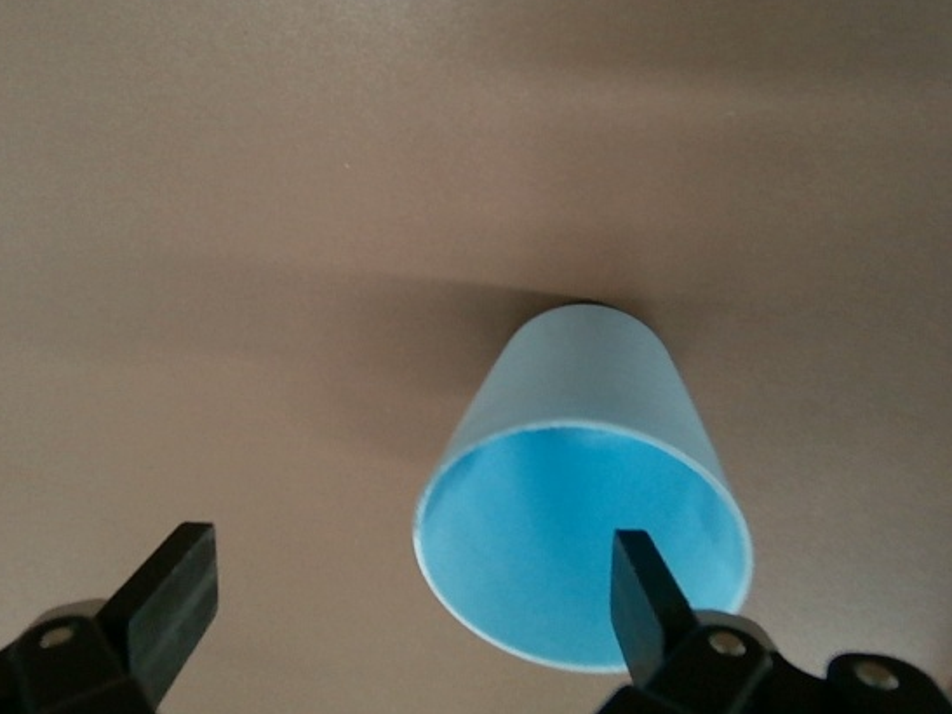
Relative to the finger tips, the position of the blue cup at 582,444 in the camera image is higher.
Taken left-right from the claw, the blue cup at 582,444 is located 5.4 cm right.
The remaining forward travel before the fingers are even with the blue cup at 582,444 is 7.5 cm.
